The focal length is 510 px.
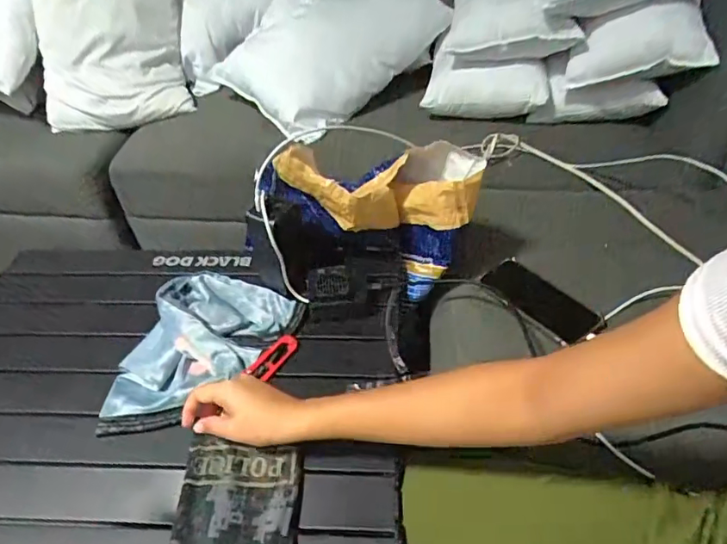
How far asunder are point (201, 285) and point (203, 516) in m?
0.308

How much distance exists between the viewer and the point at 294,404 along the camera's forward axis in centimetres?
49.4

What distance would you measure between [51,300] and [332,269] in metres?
0.400

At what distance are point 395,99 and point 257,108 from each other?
0.310 meters

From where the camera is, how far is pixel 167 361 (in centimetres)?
60.9

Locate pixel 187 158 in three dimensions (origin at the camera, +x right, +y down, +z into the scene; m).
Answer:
(-0.394, -0.253, 1.149)

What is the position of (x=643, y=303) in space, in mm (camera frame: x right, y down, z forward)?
(387, 43, 709)

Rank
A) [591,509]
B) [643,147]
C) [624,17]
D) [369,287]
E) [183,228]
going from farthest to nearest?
[183,228]
[643,147]
[624,17]
[369,287]
[591,509]

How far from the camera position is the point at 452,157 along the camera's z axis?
70.8 centimetres

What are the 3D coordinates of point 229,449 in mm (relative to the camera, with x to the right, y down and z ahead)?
(-138, 183, 528)

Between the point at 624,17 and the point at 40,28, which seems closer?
the point at 624,17

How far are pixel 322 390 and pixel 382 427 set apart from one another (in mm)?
153

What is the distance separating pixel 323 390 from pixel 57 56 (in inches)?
41.09

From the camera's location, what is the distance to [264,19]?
121.2cm

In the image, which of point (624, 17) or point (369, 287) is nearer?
point (369, 287)

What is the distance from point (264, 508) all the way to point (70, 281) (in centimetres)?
47.2

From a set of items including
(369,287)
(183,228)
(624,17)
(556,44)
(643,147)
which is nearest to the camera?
(369,287)

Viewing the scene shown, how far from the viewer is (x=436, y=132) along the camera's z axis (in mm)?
1159

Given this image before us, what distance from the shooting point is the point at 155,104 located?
45.66 inches

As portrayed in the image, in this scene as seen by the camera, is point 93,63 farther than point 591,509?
Yes

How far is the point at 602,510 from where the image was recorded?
463 mm

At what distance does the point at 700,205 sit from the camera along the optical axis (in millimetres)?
883

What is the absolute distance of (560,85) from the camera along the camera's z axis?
3.408ft
